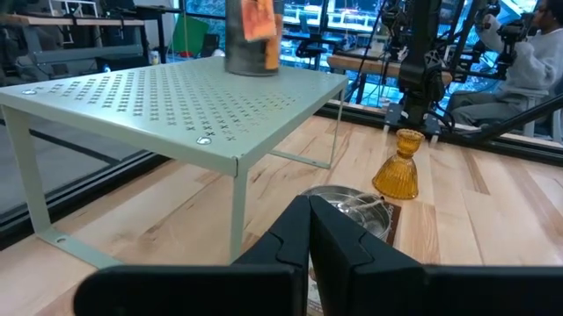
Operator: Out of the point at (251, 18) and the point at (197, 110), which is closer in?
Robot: the point at (197, 110)
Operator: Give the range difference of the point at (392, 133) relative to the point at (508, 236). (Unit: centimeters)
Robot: 30.7 centimetres
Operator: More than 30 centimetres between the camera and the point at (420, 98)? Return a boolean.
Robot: true
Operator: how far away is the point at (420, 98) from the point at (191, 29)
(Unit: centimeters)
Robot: 336.5 centimetres
